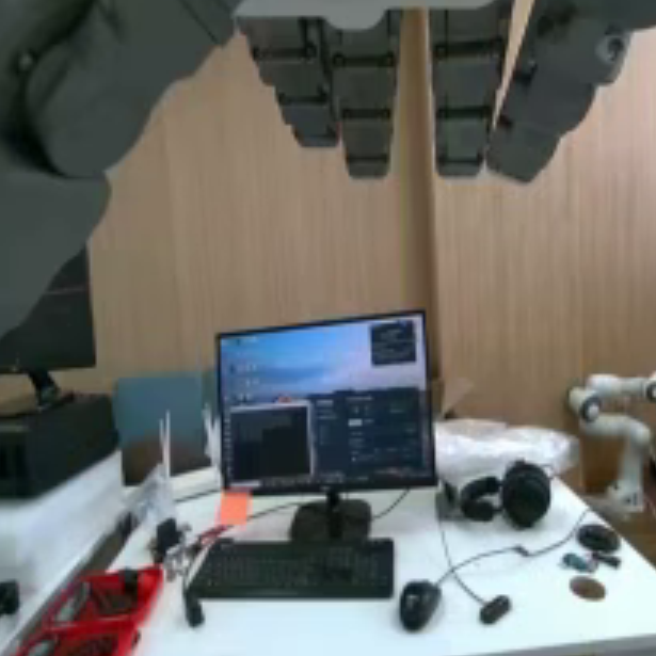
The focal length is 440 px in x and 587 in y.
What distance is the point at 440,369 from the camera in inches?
103.71

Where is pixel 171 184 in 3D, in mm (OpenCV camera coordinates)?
(-1015, -703, 2829)

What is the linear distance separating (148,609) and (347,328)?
63.6 centimetres

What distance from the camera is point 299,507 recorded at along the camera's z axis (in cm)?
120.3

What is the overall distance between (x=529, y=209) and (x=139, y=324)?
249.9 cm

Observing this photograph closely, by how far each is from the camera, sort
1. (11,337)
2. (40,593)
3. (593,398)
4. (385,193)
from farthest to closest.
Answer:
(385,193)
(593,398)
(11,337)
(40,593)

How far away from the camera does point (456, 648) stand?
740 mm

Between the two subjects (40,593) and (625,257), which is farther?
(625,257)

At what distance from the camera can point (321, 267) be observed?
2.880m

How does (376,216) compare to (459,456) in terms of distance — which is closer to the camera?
(459,456)

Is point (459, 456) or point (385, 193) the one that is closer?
point (459, 456)

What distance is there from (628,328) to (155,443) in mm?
2890

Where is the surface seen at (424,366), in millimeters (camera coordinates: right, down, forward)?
(233, 70, 1066)

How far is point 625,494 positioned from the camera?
2504 mm

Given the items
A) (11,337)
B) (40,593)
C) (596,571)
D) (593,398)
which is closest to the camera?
(596,571)

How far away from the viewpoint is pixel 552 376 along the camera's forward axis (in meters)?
2.634

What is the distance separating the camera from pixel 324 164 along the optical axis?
284.0 centimetres

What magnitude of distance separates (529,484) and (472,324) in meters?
1.663

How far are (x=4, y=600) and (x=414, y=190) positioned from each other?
2.543 meters

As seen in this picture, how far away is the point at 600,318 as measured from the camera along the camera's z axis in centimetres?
263.9

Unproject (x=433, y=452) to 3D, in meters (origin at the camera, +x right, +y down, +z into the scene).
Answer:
(0.254, 0.226, 1.054)

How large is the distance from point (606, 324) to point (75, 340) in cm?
279.1

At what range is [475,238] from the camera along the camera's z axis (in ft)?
8.477
